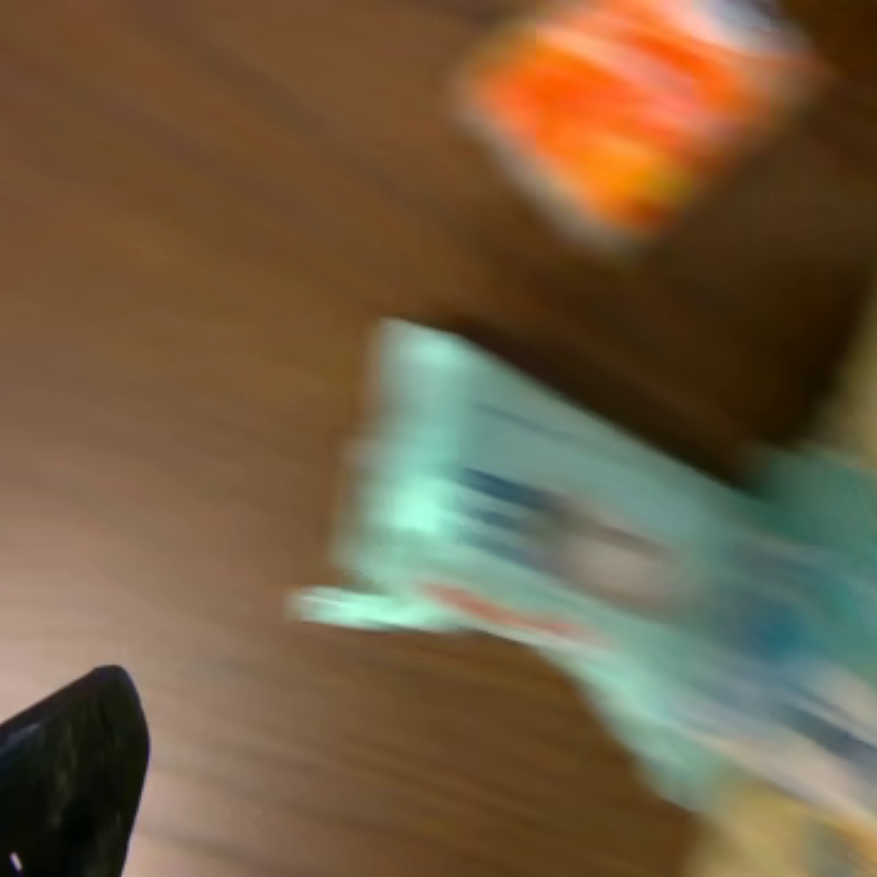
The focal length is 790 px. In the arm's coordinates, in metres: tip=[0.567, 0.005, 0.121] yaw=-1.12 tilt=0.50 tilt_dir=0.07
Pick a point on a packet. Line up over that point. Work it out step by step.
Packet: at (624, 88)
Spot straight below the gripper: (441, 581)
Gap right in the picture ≈ 0.048 m
Gap up in the picture ≈ 0.133 m
Picture right, in the arm's axes = (cos(yaw), sin(yaw)) = (cos(-1.12), sin(-1.12)) = (0.436, -0.900)
Picture up, in the arm's axes = (-sin(yaw), cos(yaw)) = (0.900, 0.436)
Move = gap right · picture right + gap up · picture up = 0.048 · (0.436, -0.900) + 0.133 · (0.900, 0.436) = (0.141, 0.015) m
Goal = tip + move = (0.567, 0.005) + (0.141, 0.015) = (0.708, 0.020) m
Distance to move = √(0.141² + 0.015²) = 0.142 m
Already lined up (within 0.02 m)? 0.142 ≥ 0.02, so no
